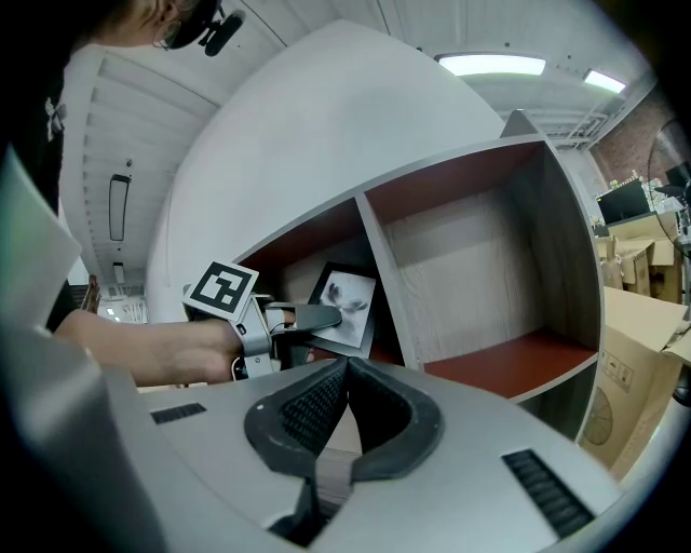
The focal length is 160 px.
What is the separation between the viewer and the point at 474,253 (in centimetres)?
23.2

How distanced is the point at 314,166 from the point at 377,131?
0.173 m

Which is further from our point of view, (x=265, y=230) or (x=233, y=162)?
(x=233, y=162)

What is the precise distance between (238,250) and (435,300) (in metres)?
0.572

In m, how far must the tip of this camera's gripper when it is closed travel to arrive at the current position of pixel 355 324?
0.137

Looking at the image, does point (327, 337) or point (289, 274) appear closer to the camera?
point (327, 337)

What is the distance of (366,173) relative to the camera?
310 millimetres

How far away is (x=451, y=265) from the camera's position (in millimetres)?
248

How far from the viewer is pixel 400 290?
0.611ft

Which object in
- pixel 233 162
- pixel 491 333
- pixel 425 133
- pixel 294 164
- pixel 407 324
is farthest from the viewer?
pixel 233 162

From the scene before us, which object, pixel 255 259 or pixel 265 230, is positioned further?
pixel 265 230

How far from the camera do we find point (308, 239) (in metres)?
0.262

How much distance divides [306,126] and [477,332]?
2.156ft

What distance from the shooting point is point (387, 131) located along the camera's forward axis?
0.289m

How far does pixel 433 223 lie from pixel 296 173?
0.361m

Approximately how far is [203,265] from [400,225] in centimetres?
80.8

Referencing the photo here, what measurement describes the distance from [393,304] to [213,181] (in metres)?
0.946

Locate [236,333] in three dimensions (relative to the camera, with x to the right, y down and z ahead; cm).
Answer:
(-10.5, 5.4, 13.3)

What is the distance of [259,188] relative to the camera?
43.8 cm

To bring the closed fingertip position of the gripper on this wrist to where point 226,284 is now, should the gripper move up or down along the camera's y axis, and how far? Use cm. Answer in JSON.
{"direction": "up", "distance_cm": 4.4}

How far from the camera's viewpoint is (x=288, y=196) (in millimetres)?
389

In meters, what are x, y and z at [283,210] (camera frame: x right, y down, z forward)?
(-0.168, -0.174, 0.396)

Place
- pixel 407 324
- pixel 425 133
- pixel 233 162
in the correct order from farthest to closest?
pixel 233 162 > pixel 425 133 > pixel 407 324

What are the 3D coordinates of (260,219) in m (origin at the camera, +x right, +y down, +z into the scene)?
(-0.254, -0.166, 0.431)

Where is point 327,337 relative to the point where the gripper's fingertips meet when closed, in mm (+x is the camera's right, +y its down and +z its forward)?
(-22, 36, 120)

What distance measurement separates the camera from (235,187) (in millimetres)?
495

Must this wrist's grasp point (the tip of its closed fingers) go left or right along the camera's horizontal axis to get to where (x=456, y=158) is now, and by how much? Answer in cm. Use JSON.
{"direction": "right", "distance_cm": 12.3}
